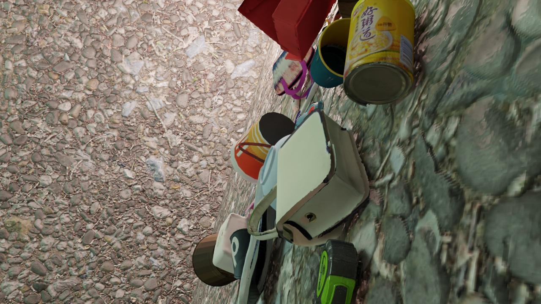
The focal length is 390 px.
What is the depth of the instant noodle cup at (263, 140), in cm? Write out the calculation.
Edges: (281, 114), (238, 174)
Actual size ≈ 15.9 cm
Size in pixels = √((281 − 238)² + (174 − 114)²) = 74 px
Depth = focal length × actual size ÷ size in pixels = 390 × 15.9 ÷ 74 = 83.8 cm
